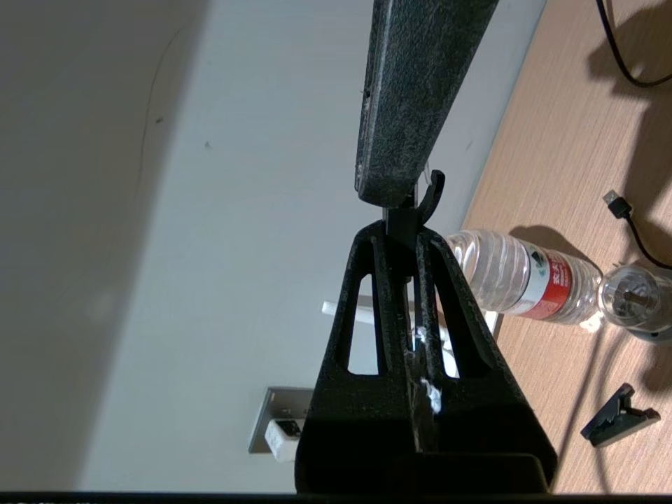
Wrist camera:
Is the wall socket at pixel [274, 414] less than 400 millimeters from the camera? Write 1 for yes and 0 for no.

0

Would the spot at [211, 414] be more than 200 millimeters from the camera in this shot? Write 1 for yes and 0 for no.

1

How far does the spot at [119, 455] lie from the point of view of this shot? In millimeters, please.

475 millimeters

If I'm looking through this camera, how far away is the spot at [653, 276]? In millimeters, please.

351 millimeters

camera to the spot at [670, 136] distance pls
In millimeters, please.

424 millimeters

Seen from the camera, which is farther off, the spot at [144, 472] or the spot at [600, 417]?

The spot at [144, 472]

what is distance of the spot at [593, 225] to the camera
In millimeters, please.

475 millimeters

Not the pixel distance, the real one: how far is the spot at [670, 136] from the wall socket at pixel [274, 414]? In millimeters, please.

520 millimeters

